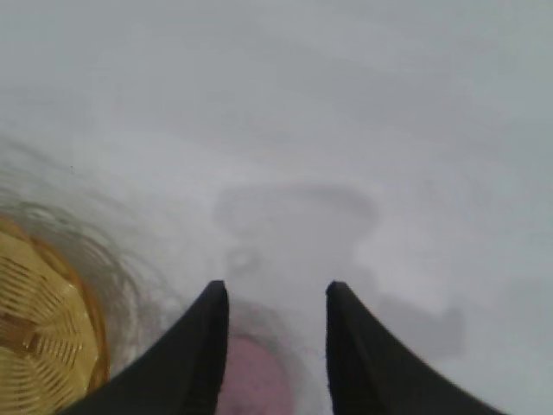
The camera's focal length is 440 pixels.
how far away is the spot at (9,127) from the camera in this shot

10.2 inches.

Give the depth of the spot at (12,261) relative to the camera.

9.0 inches.

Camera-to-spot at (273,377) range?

8.7 inches.

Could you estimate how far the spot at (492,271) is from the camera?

9.0 inches.

